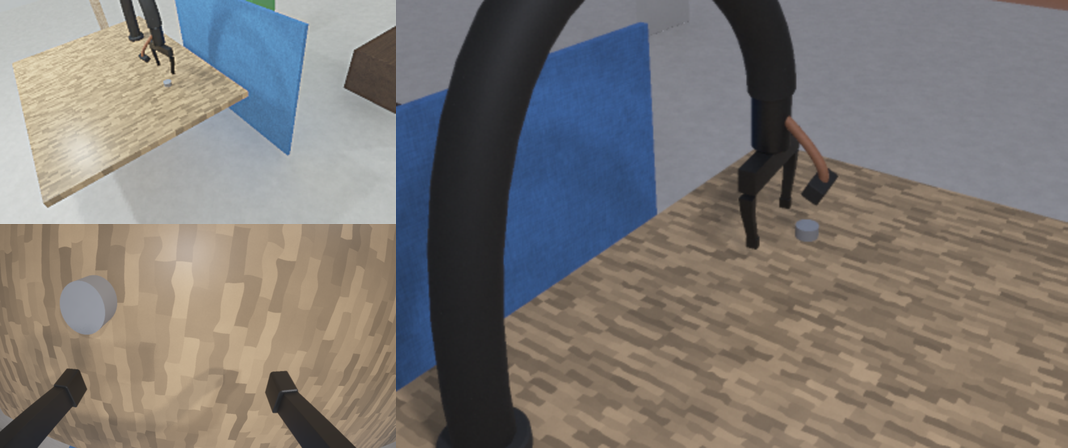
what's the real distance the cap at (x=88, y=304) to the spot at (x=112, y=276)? Roughly 24 mm in a straight line.
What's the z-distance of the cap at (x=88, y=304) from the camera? I'd estimate 103 mm.
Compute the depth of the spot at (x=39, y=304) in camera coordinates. 122 mm.
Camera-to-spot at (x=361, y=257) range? About 98 mm.
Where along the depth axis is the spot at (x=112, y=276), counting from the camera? The camera is 114 mm from the spot at (x=112, y=276).
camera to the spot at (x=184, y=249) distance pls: 106 mm from the camera.
